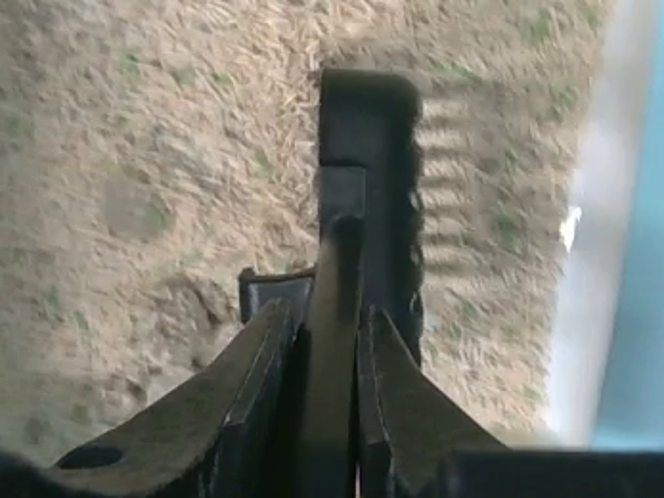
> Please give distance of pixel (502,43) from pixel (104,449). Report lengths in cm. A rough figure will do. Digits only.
23
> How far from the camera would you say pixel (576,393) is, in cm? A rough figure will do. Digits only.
30
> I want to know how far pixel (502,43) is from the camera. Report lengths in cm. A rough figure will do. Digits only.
27
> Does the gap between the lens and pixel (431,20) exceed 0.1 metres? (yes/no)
yes
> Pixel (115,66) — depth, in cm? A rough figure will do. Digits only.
30
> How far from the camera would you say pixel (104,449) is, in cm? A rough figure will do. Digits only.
8
